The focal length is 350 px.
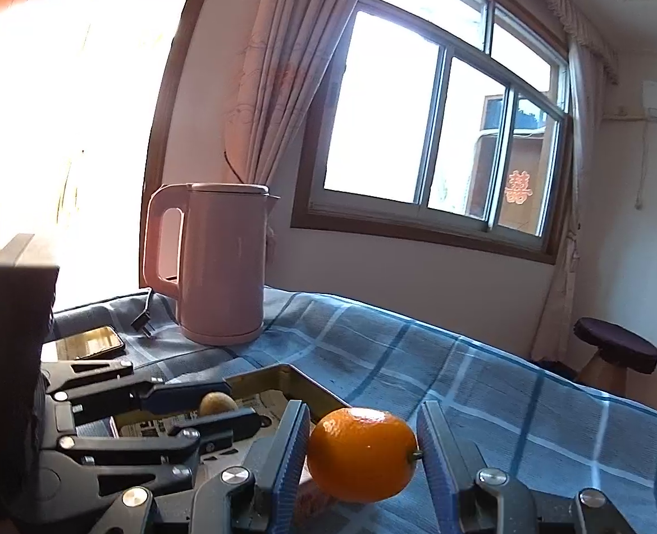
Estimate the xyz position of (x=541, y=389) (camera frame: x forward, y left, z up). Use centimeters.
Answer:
(35.5, -26.9, -14.7)

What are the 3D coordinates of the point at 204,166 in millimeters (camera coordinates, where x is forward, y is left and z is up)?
(1083, 421, 350)

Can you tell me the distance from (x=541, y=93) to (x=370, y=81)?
1.205 metres

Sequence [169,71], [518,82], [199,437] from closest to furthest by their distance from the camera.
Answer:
[199,437], [169,71], [518,82]

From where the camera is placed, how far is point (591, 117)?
163.2 centimetres

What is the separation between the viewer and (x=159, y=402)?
16.7 cm

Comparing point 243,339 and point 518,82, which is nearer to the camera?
point 243,339

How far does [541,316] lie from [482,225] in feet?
3.010

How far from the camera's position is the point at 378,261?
4.727 feet

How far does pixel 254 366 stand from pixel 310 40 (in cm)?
106.4

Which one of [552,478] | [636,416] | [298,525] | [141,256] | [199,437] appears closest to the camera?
[199,437]

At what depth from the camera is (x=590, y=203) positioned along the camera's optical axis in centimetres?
197.8

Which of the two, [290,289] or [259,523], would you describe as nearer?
[259,523]

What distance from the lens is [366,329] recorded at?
49.3 cm

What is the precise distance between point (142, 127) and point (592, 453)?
55.05 inches

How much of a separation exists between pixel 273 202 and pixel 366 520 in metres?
0.433

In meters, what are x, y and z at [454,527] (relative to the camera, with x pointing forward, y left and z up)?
(0.055, -0.027, -0.056)

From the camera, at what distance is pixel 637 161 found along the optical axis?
1.605m

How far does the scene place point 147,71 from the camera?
0.946 meters

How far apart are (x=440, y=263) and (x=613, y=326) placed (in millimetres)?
1275

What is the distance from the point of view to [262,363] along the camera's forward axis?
420 millimetres

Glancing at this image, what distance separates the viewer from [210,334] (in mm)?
468

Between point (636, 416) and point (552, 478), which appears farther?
point (636, 416)
